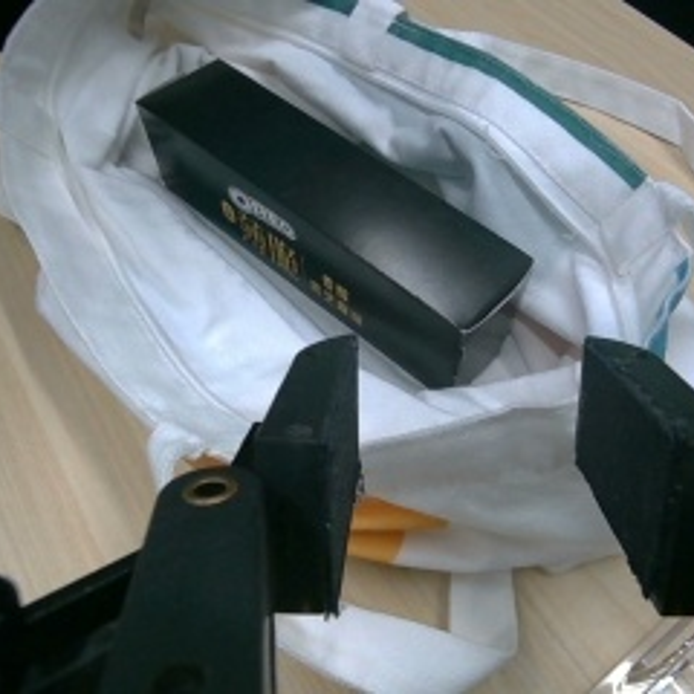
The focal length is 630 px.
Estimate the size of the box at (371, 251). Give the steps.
Actual size ~ 19.0 cm
Opposite edges: (141, 101), (501, 336)
Apparent size = sqrt((501 - 141)**2 + (336 - 101)**2) = 430 px
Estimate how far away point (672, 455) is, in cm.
7.2
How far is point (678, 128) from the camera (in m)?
0.394
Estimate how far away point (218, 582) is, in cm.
5.6
